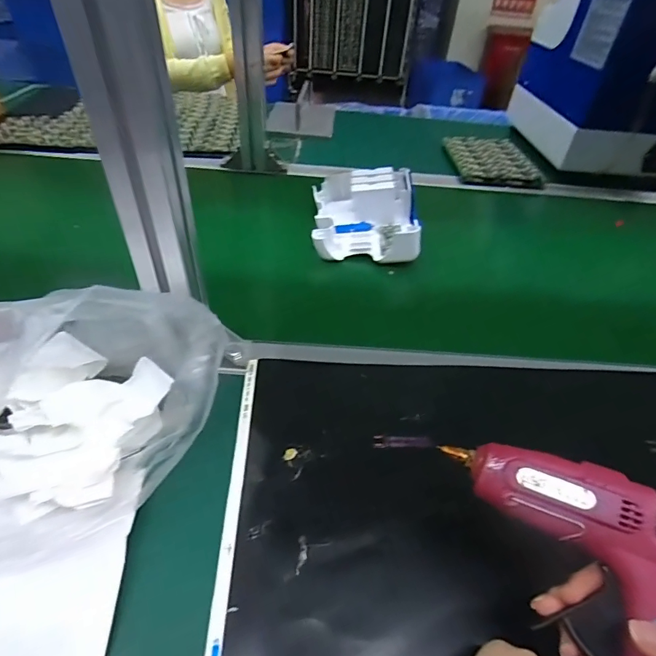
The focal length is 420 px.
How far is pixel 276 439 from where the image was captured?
35.1cm

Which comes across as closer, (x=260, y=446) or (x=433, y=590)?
(x=433, y=590)

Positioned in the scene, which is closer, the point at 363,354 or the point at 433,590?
the point at 433,590

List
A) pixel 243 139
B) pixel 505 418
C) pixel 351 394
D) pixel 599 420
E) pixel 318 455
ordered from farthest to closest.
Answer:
pixel 243 139 → pixel 505 418 → pixel 599 420 → pixel 351 394 → pixel 318 455

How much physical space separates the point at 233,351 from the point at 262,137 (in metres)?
0.43

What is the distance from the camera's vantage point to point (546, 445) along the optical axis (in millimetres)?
571

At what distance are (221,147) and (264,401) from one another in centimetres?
54.9

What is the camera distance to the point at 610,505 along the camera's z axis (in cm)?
23.2

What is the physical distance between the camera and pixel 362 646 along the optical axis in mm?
259

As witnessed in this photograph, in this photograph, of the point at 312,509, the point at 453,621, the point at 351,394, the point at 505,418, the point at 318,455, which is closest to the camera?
the point at 453,621

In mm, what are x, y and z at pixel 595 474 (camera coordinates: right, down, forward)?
(158, 86, 244)

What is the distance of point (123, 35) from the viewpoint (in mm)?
228

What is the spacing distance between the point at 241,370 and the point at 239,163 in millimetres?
447

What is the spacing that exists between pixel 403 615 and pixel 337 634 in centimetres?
4.4

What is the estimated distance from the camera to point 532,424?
1.894 ft

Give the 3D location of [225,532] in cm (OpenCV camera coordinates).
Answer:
(-7.3, 14.7, 29.9)

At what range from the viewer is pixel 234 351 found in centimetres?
41.1

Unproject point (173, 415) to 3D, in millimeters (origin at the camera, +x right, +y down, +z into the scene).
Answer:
(-124, 70, 332)

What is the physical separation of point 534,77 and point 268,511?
97.2 centimetres

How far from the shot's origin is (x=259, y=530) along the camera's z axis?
0.30m

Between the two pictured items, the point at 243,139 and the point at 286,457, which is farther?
the point at 243,139

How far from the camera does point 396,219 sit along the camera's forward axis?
603mm

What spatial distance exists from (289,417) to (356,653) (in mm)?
173
